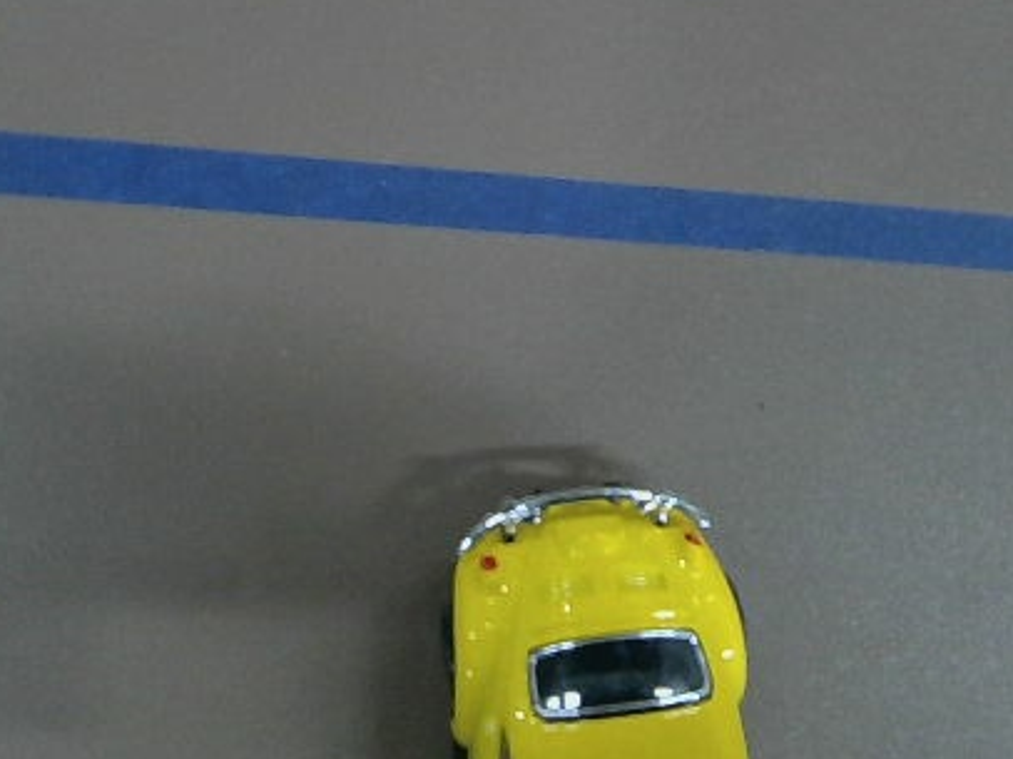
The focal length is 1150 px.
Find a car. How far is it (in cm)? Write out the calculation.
Pixel: (593, 628)
Edges: (452, 696), (745, 678)
Span in the image = √((745 − 452)² + (696 − 678)²) = 294 px
Physical span ≈ 4.4 cm
Depth = focal length × physical span ÷ span in the image = 1150 × 4.4 ÷ 294 = 17.2 cm
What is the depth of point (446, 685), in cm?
19.5
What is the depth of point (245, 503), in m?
0.190
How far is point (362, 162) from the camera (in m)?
0.193
